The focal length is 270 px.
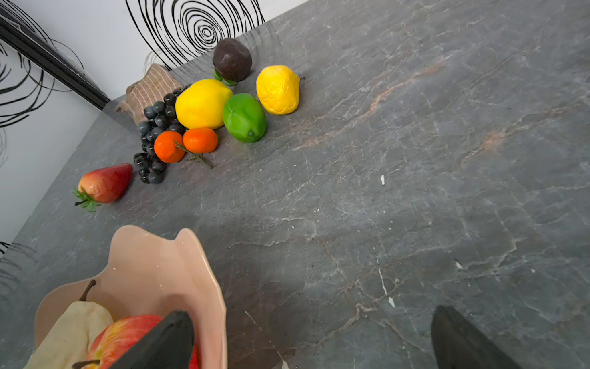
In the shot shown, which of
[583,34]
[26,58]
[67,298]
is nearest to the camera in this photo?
[583,34]

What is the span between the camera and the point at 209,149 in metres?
0.370

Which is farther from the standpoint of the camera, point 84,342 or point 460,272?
point 84,342

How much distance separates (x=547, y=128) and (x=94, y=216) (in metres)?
0.593

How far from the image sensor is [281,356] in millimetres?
202

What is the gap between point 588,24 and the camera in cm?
19.4

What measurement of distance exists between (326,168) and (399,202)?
0.080 meters

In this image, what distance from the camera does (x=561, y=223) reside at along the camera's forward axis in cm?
15.1

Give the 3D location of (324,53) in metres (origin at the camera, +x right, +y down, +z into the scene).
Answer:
(0.042, -0.171, 0.363)

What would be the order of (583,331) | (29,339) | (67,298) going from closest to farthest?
(583,331), (67,298), (29,339)

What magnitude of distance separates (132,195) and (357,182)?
1.213 feet

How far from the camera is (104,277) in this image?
0.905 feet

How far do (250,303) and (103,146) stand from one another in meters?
0.572

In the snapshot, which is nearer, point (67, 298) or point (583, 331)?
point (583, 331)

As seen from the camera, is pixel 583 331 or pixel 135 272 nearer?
pixel 583 331

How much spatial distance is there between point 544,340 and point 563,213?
0.070 m

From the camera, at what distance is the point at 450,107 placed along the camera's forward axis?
224 mm

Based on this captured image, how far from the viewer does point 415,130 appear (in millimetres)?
232

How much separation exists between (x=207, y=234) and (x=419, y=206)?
220mm

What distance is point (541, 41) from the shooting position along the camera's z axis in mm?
208

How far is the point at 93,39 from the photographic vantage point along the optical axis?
2.291 feet

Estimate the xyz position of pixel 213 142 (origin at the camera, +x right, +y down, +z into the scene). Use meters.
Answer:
(-0.109, -0.054, 0.368)

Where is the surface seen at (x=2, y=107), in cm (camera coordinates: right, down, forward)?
(-68.5, -17.2, 66.5)
